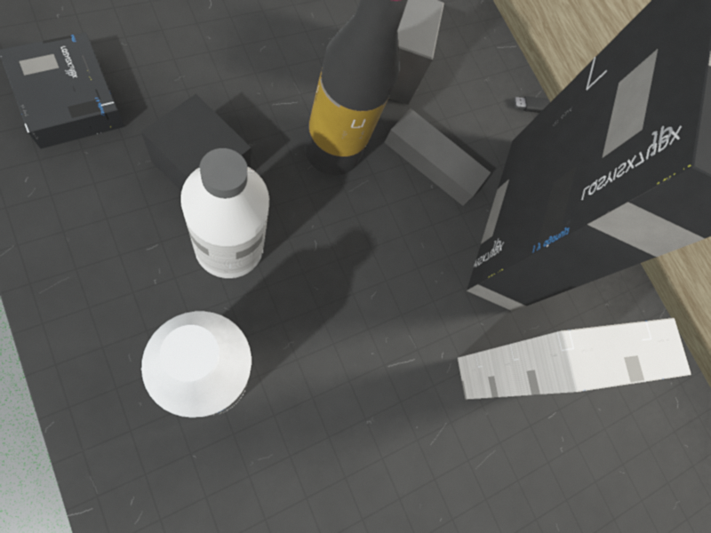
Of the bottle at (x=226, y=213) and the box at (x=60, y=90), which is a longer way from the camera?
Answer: the box
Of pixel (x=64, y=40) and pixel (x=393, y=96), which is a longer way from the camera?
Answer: pixel (x=393, y=96)
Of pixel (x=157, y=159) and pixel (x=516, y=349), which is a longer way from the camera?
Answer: pixel (x=157, y=159)
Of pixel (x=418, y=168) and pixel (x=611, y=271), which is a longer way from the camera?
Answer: pixel (x=418, y=168)
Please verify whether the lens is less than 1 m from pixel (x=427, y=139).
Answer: yes
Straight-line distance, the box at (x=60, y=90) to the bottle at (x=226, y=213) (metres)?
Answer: 0.234 m
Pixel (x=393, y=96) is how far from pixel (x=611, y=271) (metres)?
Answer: 0.298 m
